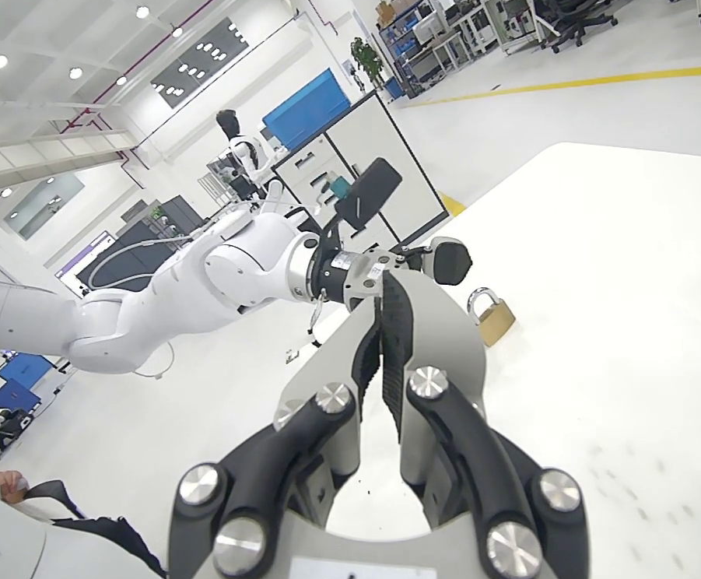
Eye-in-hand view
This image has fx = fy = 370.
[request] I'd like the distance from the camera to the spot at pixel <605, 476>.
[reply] 0.23 meters
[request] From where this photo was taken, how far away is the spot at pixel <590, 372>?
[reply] 0.29 meters
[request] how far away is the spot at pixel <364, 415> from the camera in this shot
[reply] 0.44 meters
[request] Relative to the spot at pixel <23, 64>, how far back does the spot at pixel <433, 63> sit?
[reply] 1.51 meters
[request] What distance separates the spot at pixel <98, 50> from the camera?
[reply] 5.17 meters
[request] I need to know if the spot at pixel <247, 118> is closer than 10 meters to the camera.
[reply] Yes
